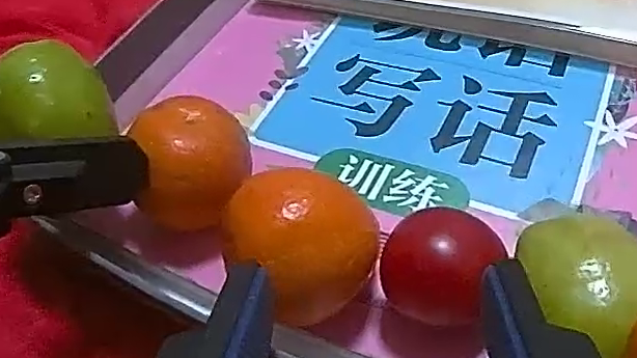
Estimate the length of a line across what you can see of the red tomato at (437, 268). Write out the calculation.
Real size ≈ 2.8 cm
Opposite edges: (414, 318), (464, 212)
Size in the image = sqrt((464 - 414)^2 + (318 - 212)^2) = 117 px
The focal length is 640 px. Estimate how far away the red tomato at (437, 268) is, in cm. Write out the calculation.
Depth = focal length * real size / size in the image = 640 * 2.8 / 117 = 15.3 cm
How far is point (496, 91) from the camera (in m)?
0.220
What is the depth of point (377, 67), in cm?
23.7
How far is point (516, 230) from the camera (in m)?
0.179
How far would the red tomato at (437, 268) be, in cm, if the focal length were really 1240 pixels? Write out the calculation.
Depth = focal length * real size / size in the image = 1240 * 2.8 / 117 = 29.7 cm
